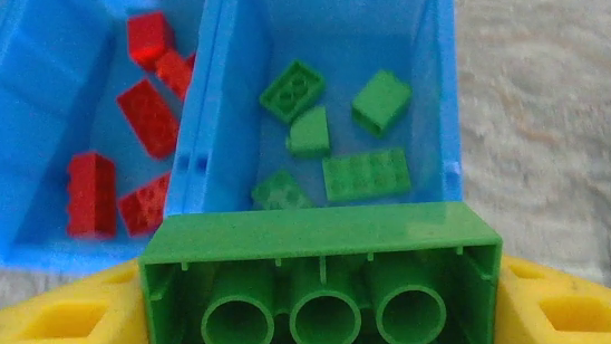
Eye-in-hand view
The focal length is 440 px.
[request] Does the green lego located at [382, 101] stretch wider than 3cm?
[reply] Yes
